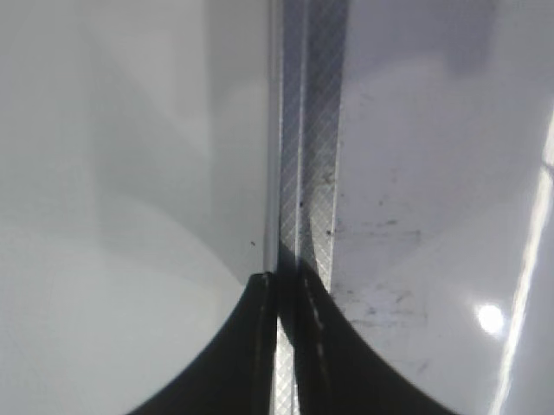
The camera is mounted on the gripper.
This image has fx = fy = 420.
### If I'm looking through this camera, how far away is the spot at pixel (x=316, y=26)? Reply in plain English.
In this image, the depth of the spot at pixel (x=316, y=26) is roughly 0.10 m.

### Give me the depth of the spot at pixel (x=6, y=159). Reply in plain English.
The camera is separated from the spot at pixel (x=6, y=159) by 0.10 m.

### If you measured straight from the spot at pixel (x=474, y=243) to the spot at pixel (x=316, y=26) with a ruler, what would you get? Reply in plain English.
The spot at pixel (x=316, y=26) lies at a distance from the spot at pixel (x=474, y=243) of about 0.08 m.

